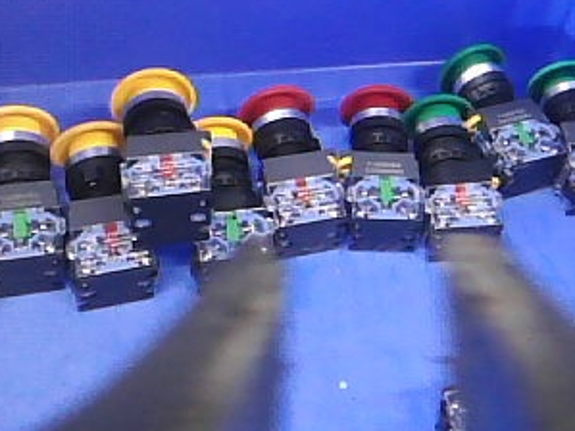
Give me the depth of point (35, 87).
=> 19.2 in.
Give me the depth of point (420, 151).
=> 18.0 in.
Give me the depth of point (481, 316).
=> 4.3 in.
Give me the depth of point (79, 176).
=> 16.7 in.
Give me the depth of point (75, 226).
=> 16.2 in.
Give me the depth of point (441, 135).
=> 18.0 in.
